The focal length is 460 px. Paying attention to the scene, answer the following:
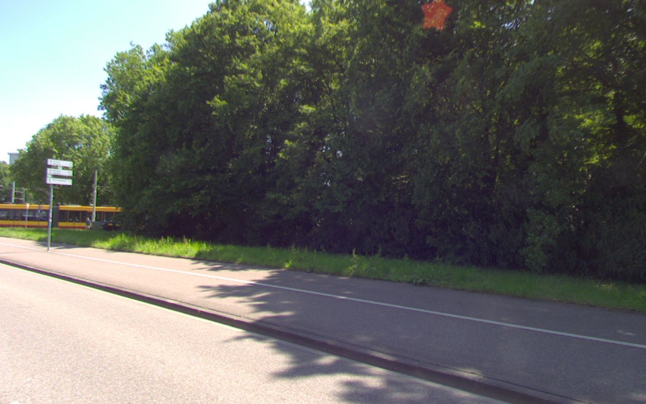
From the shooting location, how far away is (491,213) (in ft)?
53.0

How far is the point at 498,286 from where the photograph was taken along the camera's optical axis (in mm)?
9353

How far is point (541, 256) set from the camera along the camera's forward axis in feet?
39.9

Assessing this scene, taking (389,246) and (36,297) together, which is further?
(389,246)

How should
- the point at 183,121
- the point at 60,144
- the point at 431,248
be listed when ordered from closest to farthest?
the point at 431,248 < the point at 183,121 < the point at 60,144

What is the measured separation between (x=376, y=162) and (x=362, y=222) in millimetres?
3170

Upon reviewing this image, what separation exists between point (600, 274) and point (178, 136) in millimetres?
24799

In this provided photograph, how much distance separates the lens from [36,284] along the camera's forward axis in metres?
12.0

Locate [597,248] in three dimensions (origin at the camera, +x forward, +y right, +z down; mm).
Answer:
(12802, 7774, 1289)

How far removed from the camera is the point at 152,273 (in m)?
13.4

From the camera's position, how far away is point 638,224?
38.7ft

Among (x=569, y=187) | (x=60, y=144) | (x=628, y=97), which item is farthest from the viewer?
(x=60, y=144)

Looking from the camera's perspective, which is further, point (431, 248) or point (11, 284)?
point (431, 248)

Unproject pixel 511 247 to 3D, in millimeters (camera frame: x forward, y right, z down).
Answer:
(14068, 5838, 1351)

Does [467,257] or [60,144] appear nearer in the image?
[467,257]

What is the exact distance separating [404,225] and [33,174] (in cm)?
7711

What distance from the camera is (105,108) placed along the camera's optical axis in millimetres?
41807

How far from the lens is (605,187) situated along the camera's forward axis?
501 inches

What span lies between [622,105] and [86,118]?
276 feet

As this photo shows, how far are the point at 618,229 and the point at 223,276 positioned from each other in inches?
417

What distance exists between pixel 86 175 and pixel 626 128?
76.3 meters

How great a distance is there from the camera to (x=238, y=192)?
2585cm

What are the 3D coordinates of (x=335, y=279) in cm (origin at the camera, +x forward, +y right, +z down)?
(1139, 31, 187)
